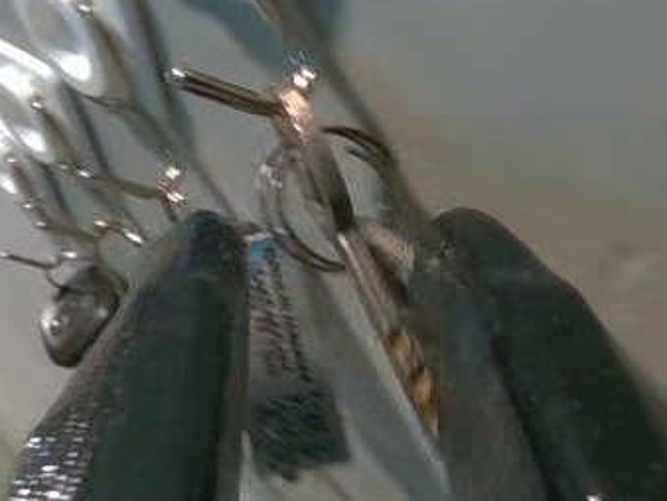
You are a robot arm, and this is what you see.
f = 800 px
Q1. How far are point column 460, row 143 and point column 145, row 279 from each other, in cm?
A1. 4.4 cm or so.

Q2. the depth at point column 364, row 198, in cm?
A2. I'd estimate 13.1 cm.

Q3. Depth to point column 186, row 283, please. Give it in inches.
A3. The depth is 3.0 in.

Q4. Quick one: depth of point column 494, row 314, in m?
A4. I'd estimate 0.077 m.

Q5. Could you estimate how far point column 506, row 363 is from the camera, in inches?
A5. I'd estimate 2.8 in.

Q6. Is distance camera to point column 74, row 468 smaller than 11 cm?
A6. yes

